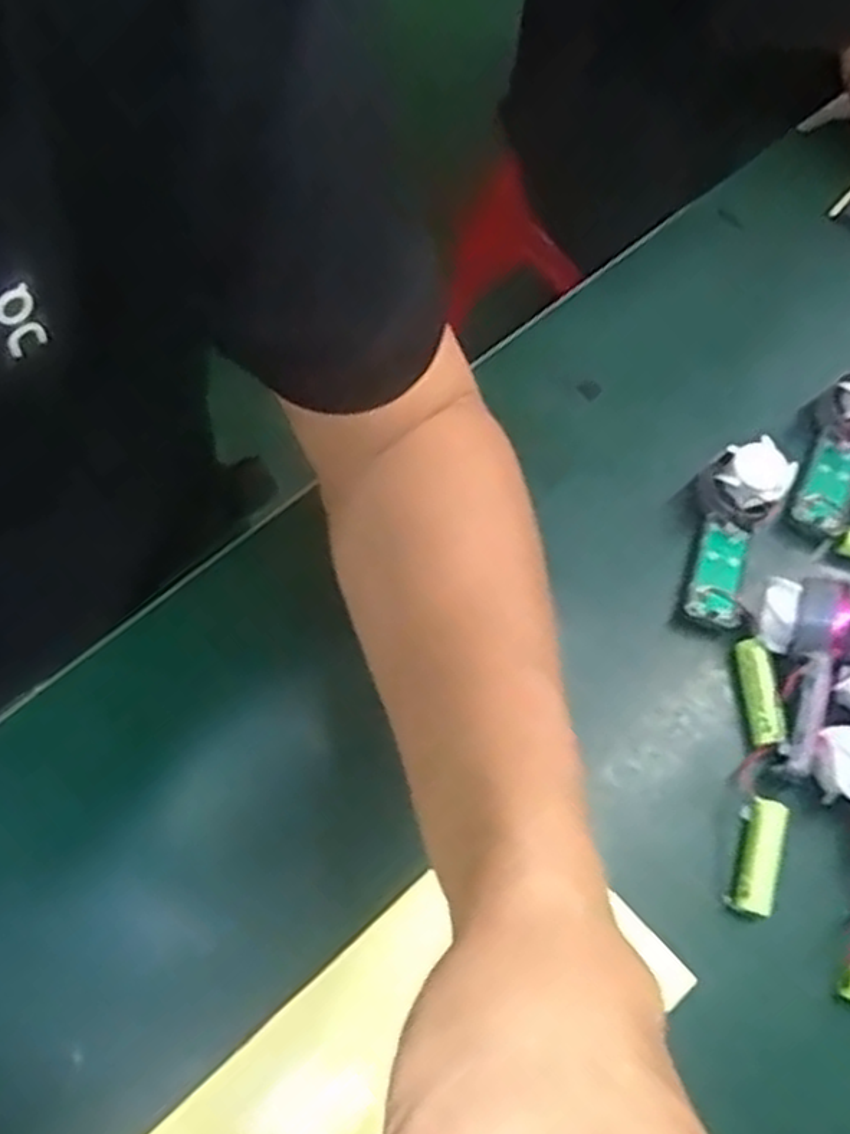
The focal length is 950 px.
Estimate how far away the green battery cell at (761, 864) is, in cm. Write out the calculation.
Edge pixels: (770, 799), (747, 917)
Real size ≈ 5.2 cm
Size in the image = sqrt((770 - 747)^2 + (917 - 799)^2) = 120 px
Depth = focal length * real size / size in the image = 950 * 5.2 / 120 = 41.2 cm
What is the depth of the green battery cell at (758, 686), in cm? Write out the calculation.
Edge pixels: (746, 638), (770, 747)
Real size ≈ 5.1 cm
Size in the image = sqrt((770 - 746)^2 + (747 - 638)^2) = 112 px
Depth = focal length * real size / size in the image = 950 * 5.1 / 112 = 43.3 cm
